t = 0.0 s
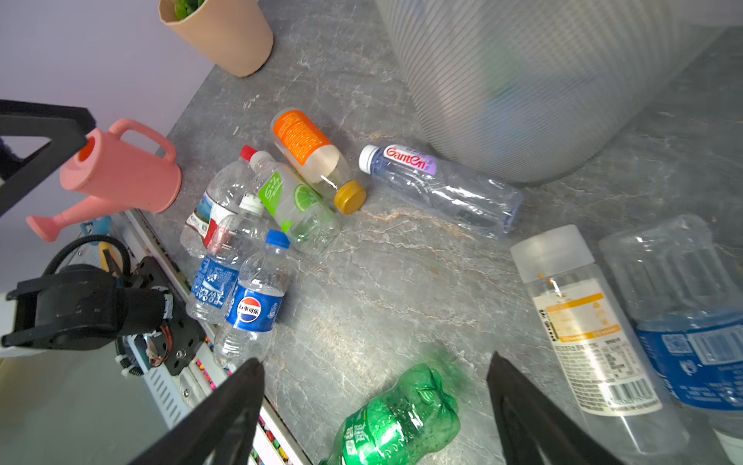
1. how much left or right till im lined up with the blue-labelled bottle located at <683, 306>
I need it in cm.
Right: 22.0 cm
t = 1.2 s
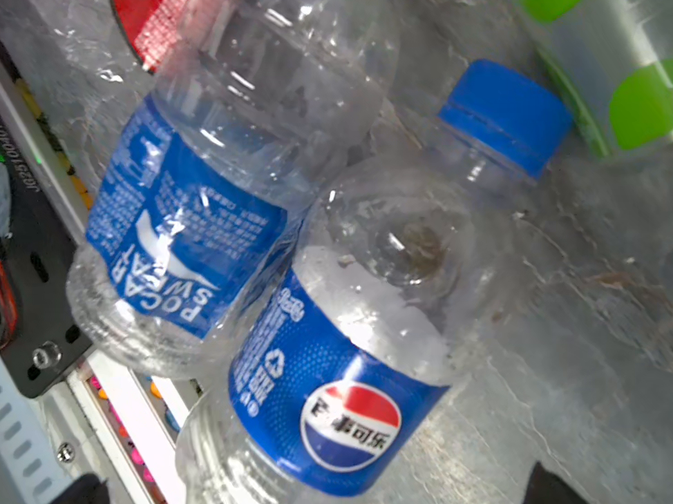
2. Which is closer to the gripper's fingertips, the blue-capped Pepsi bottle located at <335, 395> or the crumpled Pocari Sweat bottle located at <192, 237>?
The blue-capped Pepsi bottle
